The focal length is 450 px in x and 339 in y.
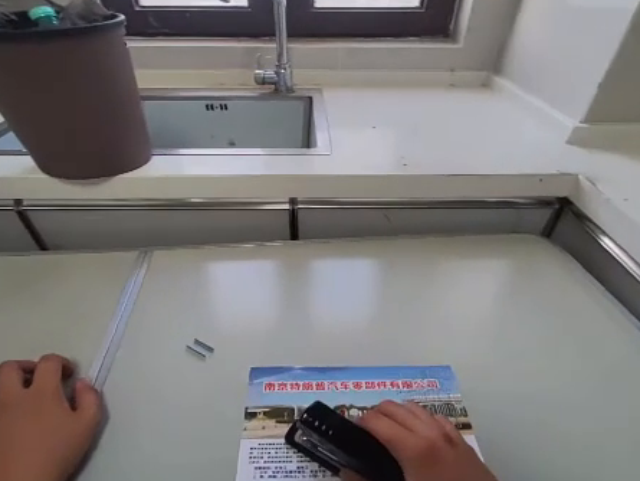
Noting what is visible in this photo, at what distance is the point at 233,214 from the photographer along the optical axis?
0.704 meters

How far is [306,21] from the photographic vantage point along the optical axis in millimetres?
991

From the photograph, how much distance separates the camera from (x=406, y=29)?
3.303 ft

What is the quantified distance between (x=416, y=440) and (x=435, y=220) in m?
0.456

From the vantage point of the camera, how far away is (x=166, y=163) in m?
0.656

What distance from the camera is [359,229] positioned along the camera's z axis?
2.447 feet

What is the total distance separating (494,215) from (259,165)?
15.51 inches

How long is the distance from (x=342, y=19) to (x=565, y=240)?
0.835 meters

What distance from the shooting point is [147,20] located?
0.972 meters

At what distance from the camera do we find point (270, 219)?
719mm

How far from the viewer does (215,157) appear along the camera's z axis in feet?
2.202

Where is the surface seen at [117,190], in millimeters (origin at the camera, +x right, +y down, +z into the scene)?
(-295, -97, 641)

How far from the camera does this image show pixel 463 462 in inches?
13.72

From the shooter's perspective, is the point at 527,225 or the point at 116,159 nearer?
the point at 116,159

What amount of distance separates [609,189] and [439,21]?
0.714 meters

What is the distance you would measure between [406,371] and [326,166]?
397 millimetres

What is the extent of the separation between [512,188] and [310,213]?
1.022ft

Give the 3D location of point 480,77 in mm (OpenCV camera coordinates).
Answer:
(382, -514, 1022)

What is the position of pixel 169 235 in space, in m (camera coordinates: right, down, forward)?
(-0.243, -0.012, 0.716)
